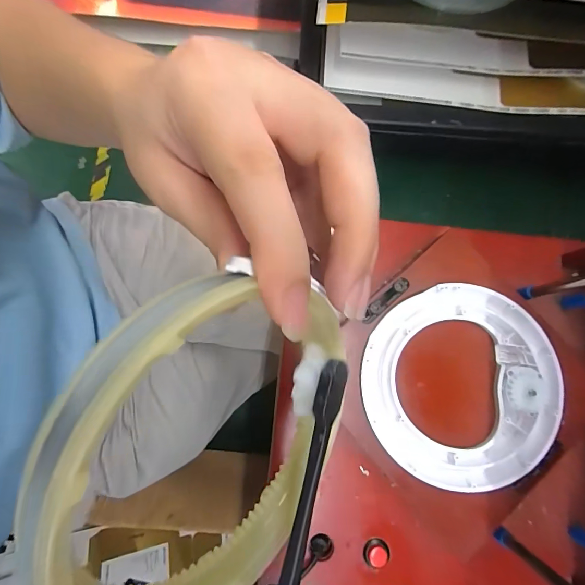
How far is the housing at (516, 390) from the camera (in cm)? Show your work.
Edges: (461, 283), (461, 492)
Physical size ≈ 14.1 cm
Size in pixels = 492 - 283 = 209 px
Focal length ≈ 340 px
Depth = focal length × physical size / size in pixels = 340 × 14.1 / 209 = 22.9 cm
